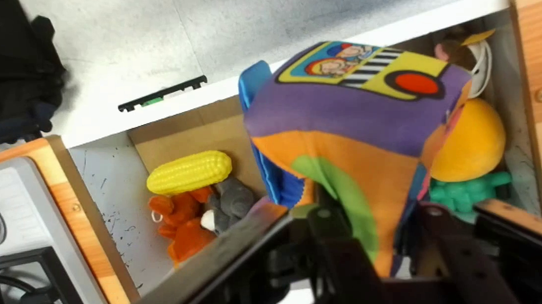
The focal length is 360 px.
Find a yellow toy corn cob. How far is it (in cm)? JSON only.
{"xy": [197, 171], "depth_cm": 33.2}
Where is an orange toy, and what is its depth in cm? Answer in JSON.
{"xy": [179, 208], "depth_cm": 34.6}
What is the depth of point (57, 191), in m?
0.299
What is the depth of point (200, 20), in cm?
80.8
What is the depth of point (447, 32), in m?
0.241
